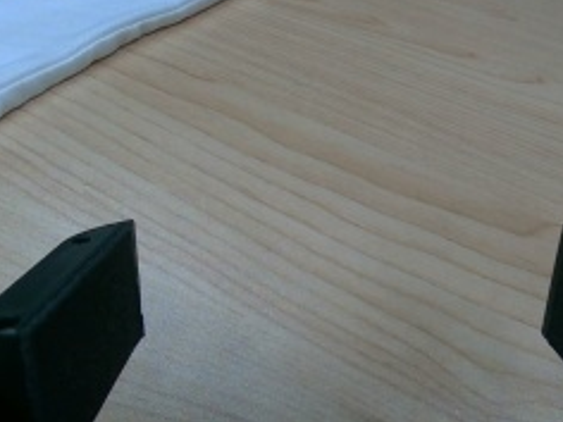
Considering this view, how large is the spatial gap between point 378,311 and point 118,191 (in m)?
0.084

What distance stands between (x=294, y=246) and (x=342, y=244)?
0.015 meters

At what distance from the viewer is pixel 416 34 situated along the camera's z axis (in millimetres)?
251

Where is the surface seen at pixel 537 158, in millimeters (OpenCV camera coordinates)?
(98, -20, 195)

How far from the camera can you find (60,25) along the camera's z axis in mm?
209

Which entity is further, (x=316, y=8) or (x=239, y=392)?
(x=316, y=8)

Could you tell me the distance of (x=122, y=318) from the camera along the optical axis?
8.7 centimetres

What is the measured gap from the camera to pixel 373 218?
16.3 cm

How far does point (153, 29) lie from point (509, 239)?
16.4 centimetres

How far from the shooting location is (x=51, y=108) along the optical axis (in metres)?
0.180

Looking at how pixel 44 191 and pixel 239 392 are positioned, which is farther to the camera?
pixel 44 191

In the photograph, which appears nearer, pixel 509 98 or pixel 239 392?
pixel 239 392

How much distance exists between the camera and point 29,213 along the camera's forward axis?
14.7 cm

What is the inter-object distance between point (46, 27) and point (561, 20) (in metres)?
0.266

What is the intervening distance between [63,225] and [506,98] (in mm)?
184

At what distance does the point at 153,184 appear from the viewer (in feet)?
0.529

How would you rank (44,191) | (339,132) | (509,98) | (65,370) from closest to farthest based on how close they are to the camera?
1. (65,370)
2. (44,191)
3. (339,132)
4. (509,98)

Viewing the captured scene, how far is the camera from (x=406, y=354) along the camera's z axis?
131 millimetres

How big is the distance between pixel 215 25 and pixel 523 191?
14.8 centimetres

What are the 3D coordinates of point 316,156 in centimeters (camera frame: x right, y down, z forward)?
(1.2, -1.9, 18.0)

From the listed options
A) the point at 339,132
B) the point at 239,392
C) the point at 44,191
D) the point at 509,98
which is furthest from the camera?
the point at 509,98

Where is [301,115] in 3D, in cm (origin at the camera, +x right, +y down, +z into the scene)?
(0.8, -3.6, 19.4)

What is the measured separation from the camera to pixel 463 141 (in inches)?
7.73
